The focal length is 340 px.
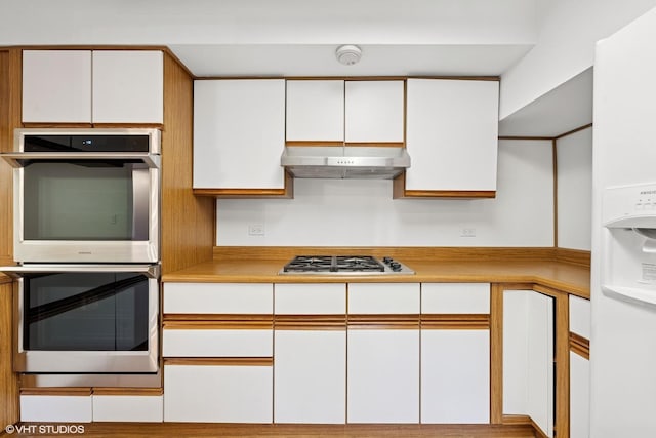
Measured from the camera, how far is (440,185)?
2.16 m

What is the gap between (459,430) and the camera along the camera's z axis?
6.00 ft

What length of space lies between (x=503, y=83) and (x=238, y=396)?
2.37 m

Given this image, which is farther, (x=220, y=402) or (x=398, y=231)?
(x=398, y=231)

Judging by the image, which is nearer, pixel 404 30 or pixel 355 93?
pixel 404 30

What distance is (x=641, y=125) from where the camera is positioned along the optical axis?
982 mm

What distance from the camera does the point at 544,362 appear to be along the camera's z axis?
1673 mm

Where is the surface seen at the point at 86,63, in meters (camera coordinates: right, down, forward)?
(-1.26, -0.82, 1.79)

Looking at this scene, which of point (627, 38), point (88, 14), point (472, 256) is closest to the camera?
point (627, 38)

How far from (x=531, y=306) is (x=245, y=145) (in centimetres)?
187

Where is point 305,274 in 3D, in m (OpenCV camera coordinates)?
(-0.12, 0.30, 1.82)

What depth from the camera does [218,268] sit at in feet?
6.78

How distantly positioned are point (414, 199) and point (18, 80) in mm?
2427

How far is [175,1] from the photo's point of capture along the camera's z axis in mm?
1771

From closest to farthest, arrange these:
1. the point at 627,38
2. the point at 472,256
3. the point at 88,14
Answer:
the point at 627,38, the point at 88,14, the point at 472,256

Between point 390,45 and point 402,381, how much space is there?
177 centimetres

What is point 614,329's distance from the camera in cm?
108

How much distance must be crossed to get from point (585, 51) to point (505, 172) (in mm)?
1196

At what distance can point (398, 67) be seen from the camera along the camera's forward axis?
2037 millimetres

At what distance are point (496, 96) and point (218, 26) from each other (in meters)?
1.68

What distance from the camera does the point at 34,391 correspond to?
1774 mm

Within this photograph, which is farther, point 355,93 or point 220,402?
point 355,93

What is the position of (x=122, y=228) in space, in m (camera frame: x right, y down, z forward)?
(-1.06, 0.05, 1.76)
